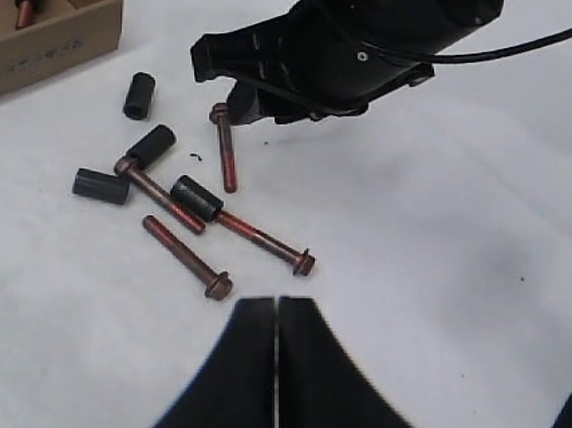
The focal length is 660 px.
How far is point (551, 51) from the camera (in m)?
0.673
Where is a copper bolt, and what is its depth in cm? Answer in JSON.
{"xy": [126, 166], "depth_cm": 43.7}
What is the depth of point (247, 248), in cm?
44.2
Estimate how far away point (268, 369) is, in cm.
9.2
